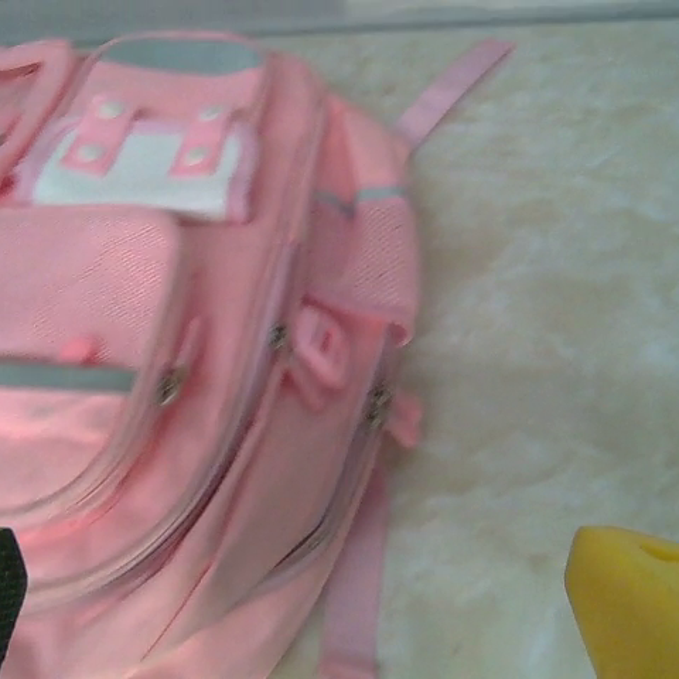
The left-right offset of the backpack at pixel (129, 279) with respect to the end effector is 2.9 inches to the left.
Measured along the approach axis, the fingertips are short of the backpack by 6.4 inches.
